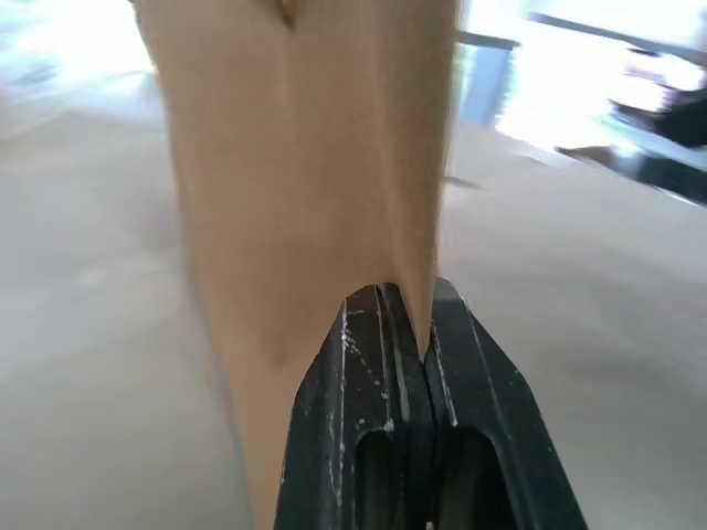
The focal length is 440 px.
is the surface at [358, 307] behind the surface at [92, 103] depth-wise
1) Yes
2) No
2
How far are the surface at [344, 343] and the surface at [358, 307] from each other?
0.9 cm
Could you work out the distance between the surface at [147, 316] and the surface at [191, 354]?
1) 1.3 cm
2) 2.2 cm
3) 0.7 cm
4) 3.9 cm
4
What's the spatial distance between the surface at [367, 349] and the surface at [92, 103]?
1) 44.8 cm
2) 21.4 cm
1
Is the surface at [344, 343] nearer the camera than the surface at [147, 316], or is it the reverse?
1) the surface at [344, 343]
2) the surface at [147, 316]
1
